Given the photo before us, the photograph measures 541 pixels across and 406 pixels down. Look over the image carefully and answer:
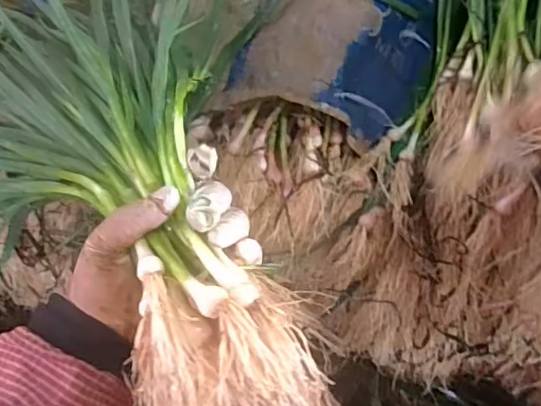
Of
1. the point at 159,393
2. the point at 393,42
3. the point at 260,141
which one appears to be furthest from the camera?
the point at 393,42

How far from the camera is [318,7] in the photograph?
1.809ft

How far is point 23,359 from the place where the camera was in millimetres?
312

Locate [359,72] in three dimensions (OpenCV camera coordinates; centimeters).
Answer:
(8.4, -12.7, 54.1)

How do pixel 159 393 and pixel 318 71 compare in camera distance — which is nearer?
pixel 159 393

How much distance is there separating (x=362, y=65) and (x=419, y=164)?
0.366 feet

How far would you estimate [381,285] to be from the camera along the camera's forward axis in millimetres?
589

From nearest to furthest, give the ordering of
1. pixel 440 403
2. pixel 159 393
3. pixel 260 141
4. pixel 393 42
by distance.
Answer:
pixel 159 393 → pixel 260 141 → pixel 393 42 → pixel 440 403

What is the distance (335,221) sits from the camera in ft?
1.782

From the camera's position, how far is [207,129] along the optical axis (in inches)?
22.37

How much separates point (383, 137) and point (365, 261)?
12.6 cm

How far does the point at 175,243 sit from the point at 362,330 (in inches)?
14.51

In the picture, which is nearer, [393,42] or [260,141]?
[260,141]

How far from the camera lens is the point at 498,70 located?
501mm

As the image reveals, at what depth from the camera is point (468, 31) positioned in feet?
1.958

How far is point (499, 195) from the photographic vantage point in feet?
1.782

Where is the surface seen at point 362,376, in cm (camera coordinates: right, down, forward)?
(13.4, 25.9, 83.9)

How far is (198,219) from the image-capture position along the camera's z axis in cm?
29.6

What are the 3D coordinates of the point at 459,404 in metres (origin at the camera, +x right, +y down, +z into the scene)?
(0.268, 0.292, 0.826)

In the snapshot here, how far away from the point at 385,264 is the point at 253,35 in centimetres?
27.5

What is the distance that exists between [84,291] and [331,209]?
285mm

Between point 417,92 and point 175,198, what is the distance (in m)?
0.364

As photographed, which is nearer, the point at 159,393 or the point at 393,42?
the point at 159,393
